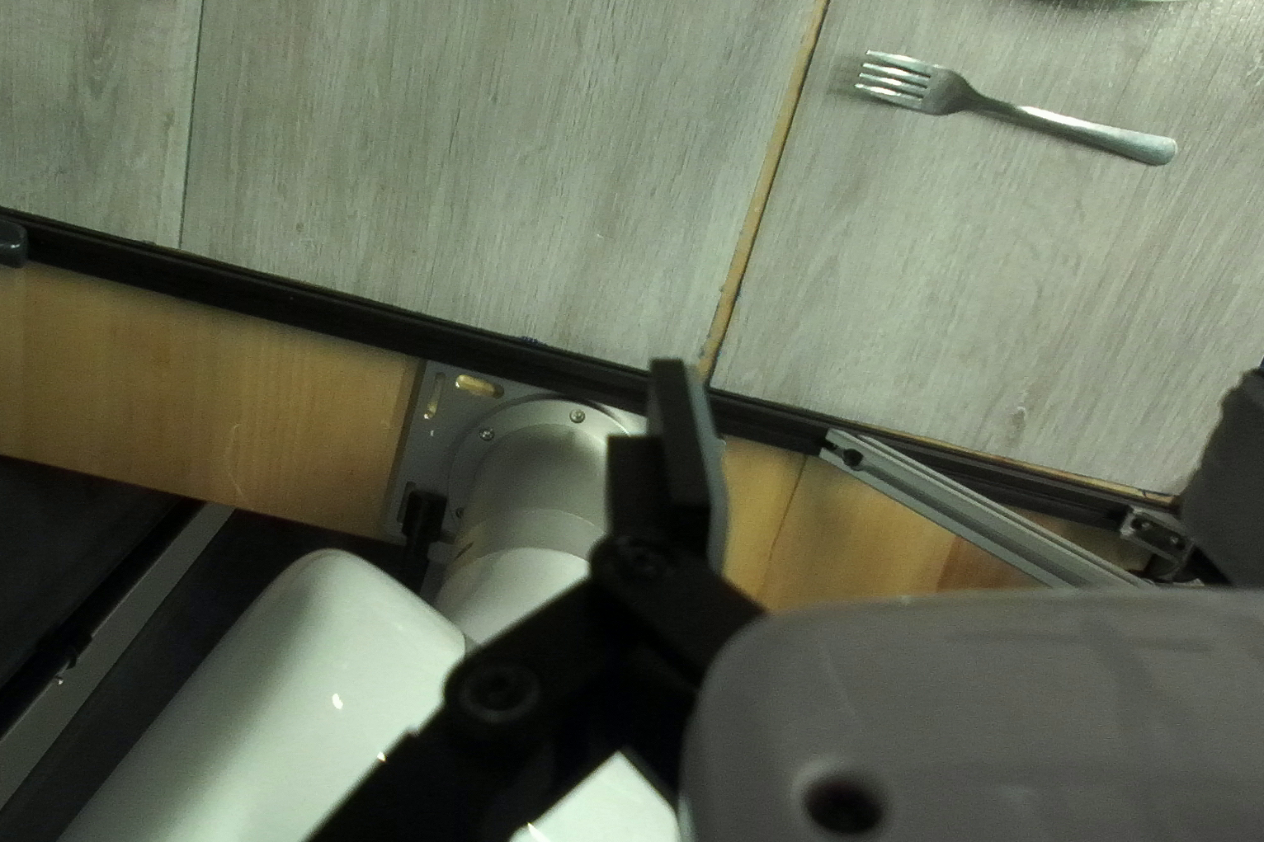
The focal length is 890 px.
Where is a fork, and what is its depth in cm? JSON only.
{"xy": [905, 81], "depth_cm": 46.5}
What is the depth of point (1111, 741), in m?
0.068
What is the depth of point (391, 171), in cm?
48.9
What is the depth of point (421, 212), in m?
0.496
